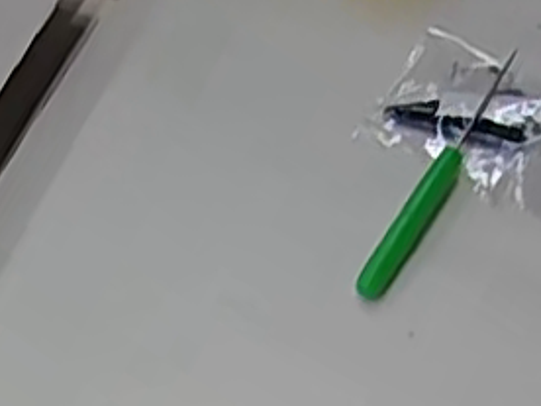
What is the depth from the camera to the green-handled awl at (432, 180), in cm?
40.2
